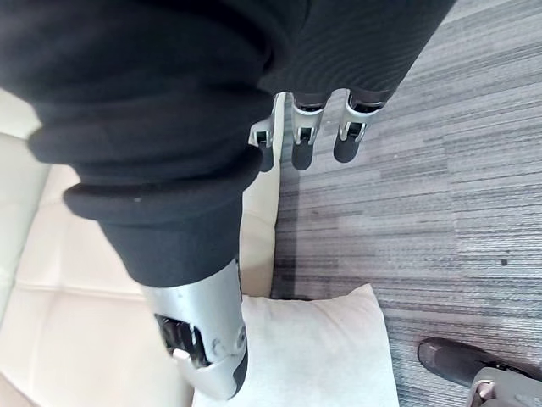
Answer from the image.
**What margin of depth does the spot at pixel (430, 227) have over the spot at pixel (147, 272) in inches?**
19.5 inches

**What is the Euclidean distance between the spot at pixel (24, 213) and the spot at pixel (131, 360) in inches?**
24.7 inches

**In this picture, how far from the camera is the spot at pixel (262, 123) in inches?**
5.5 inches

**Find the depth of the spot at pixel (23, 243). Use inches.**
27.4 inches

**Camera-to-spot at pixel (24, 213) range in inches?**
28.2 inches

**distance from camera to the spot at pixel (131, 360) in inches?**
14.7 inches

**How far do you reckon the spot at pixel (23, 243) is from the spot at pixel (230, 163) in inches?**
35.9 inches

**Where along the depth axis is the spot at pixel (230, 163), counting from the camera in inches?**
2.4 inches

